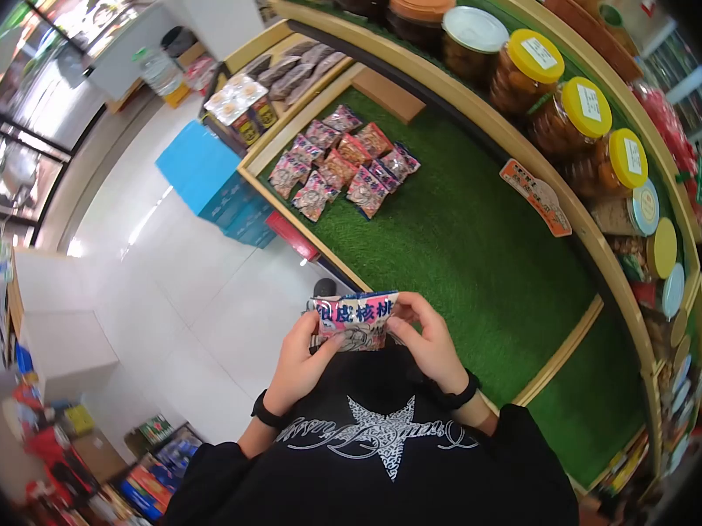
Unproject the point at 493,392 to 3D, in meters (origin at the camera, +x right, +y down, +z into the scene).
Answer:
(0.472, 0.429, 0.723)

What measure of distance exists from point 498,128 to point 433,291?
0.503 meters

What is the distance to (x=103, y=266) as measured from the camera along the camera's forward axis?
1.448 metres

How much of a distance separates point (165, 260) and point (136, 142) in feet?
3.266

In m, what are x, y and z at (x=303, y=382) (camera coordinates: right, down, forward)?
(-0.056, 0.142, 0.295)

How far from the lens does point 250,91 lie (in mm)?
601

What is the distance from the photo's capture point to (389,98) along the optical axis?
2.256 ft

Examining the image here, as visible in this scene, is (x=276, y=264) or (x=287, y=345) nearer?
(x=287, y=345)

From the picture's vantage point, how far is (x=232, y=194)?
835 millimetres

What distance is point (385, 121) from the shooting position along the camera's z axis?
729 mm

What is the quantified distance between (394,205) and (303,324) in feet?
1.714

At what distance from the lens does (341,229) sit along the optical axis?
76.0 cm

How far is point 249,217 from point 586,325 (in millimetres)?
1333

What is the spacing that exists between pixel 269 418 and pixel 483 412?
11.47 inches

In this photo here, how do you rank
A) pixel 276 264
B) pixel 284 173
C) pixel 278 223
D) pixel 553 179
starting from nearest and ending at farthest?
pixel 553 179 → pixel 284 173 → pixel 278 223 → pixel 276 264

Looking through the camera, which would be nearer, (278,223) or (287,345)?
(287,345)

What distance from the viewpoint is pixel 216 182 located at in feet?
2.462

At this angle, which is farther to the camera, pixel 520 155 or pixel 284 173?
pixel 284 173

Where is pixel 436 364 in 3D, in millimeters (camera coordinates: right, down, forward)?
(103, 122, 294)

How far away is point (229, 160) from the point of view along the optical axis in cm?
74.9

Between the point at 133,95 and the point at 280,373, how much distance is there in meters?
2.850

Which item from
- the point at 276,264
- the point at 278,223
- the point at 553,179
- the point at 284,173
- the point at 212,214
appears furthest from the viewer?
the point at 276,264

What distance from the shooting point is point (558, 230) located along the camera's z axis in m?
0.344
